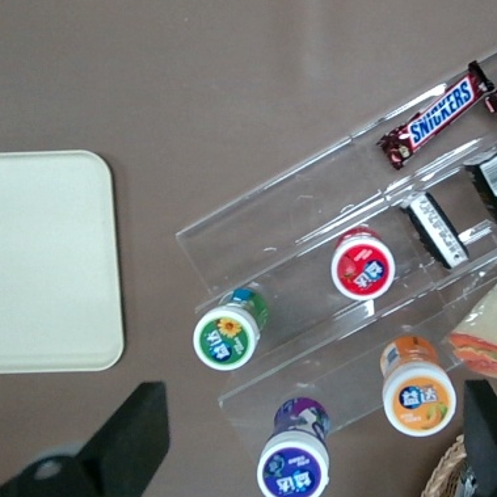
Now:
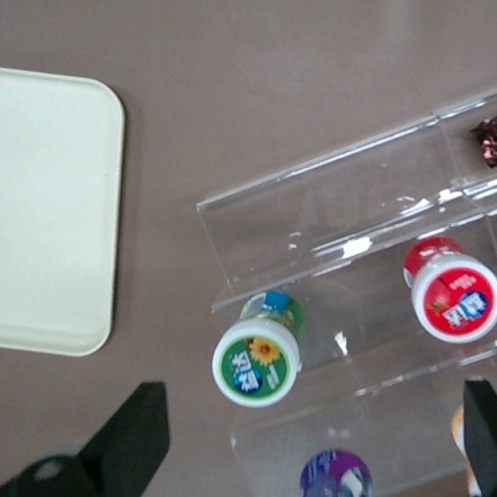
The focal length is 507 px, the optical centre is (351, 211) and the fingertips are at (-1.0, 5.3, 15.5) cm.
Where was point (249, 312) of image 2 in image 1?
[220, 304]
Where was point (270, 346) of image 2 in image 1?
[232, 323]
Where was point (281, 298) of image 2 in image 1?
[245, 292]
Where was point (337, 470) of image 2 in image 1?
[297, 409]
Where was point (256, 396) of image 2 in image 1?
[229, 362]
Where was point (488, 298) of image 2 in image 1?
[384, 264]
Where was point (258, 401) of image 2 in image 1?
[231, 365]
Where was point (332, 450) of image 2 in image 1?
[295, 398]
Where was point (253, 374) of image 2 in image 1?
[224, 345]
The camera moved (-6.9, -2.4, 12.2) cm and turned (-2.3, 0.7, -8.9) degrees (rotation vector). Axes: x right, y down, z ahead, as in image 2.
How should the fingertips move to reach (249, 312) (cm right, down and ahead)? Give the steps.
Match in image 1: (220, 304)
Lens distortion: small
Without the rotation = (220, 304) rotated by (2.3, -0.7, 8.9) degrees = (203, 262)
Shift in y = 262 - 312 = -50 px
Pixels from centre = 262 - 211 = 51 px
Depth = (focal length * move down - pixels from centre * move ahead) / shift = (507 * (-2.4) - 51 * 12.2) / (-50) = (-1216.8 - 622.2) / (-50) = -1839 / (-50) = 36.8 cm
Right of the camera = (x - centre x) * depth / focal length = (249 - 351) * 36.8 / 507 = -7.4 cm
Down from the camera = (y - centre y) * depth / focal length = (312 - 211) * 36.8 / 507 = 7.3 cm
From the fingertips = (right, down, depth) - fingertips = (-7.4, 7.3, 36.8) - (-1.0, 5.3, 15.5) = (-6.4, 2.0, 21.3) cm
Between the fingers? no
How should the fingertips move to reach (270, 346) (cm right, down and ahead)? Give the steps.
Match in image 1: (232, 323)
Lens distortion: small
Without the rotation = (232, 323) rotated by (2.3, -0.7, 8.9) degrees = (212, 282)
Shift in y = 282 - 346 = -64 px
Pixels from centre = 282 - 211 = 71 px
Depth = (focal length * move down - pixels from centre * move ahead) / shift = (507 * (-2.4) - 71 * 12.2) / (-64) = (-1216.8 - 866.2) / (-64) = -2083 / (-64) = 32.5 cm
Right of the camera = (x - centre x) * depth / focal length = (270 - 351) * 32.5 / 507 = -5.2 cm
Down from the camera = (y - centre y) * depth / focal length = (346 - 211) * 32.5 / 507 = 8.7 cm
From the fingertips = (right, down, depth) - fingertips = (-5.2, 8.7, 32.5) - (-1.0, 5.3, 15.5) = (-4.2, 3.4, 17.0) cm
Between the fingers? no
